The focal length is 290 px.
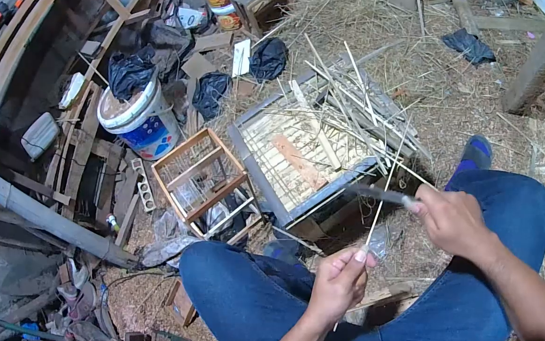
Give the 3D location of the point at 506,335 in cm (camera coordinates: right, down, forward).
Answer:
(41.9, 31.8, 34.2)

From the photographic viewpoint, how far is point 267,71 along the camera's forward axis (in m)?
1.269

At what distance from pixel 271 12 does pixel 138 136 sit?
95.5 centimetres

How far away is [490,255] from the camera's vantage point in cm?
30.0

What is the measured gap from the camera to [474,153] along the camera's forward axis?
0.821 m

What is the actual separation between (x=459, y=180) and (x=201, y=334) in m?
1.073

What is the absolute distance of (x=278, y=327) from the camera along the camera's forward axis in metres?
0.491

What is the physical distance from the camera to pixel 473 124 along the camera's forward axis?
0.884 metres

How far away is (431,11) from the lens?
114.6 cm

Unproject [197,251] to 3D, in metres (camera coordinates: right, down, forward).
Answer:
(-0.152, 0.155, 0.543)

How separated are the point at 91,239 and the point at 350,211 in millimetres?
993

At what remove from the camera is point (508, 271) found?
0.905ft

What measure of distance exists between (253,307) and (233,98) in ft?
3.167

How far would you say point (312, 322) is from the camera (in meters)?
0.358

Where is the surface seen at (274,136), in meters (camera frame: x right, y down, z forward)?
(0.005, -0.088, 0.762)

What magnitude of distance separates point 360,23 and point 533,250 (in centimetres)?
120.6

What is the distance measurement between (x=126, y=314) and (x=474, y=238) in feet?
3.994

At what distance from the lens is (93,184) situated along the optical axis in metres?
1.366

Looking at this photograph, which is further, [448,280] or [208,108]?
[208,108]
